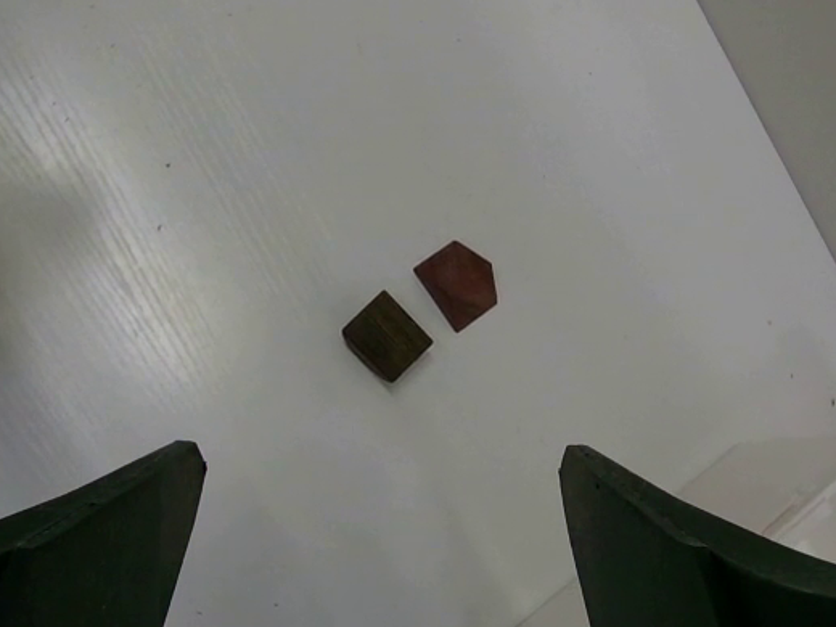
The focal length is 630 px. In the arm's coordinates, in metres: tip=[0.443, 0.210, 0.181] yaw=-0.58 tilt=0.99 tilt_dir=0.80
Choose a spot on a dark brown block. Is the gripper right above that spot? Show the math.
Dark brown block: at (383, 336)
Where the gripper would land: (300, 445)
Error right in the image ~ 0.037 m
Error up in the image ~ 0.053 m
Image right, in the arm's axes = (cos(yaw), sin(yaw)) = (cos(-0.58), sin(-0.58)) = (0.836, -0.548)
Image up, in the arm's axes = (-sin(yaw), cos(yaw)) = (0.548, 0.836)
Move = error right * image right + error up * image up = 0.037 * (0.836, -0.548) + 0.053 * (0.548, 0.836) = (0.060, 0.024) m
New position = tip + move = (0.443, 0.210) + (0.060, 0.024) = (0.503, 0.234) m
Length of the move = sqrt(0.060**2 + 0.024**2) = 0.065 m
Lined up (within 0.02 m)? 0.065 >= 0.02, so no
